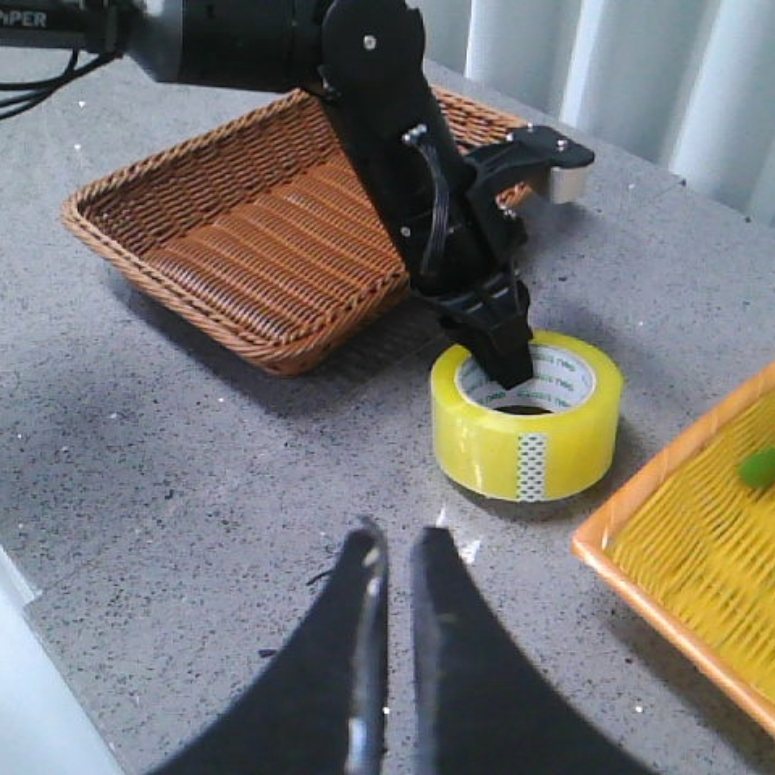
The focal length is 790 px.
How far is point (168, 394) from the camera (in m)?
0.530
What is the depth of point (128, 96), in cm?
83.2
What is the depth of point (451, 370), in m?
0.468
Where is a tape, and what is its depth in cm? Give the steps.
Position in the image: (536, 439)
Endpoints: (432, 420), (616, 413)
Size in pixels = sqrt((616 - 432)^2 + (420 - 413)^2) = 184 px
Actual size ≈ 10.2 cm
Distance from the camera = focal length * actual size / size in pixels = 790 * 10.2 / 184 = 43.8 cm
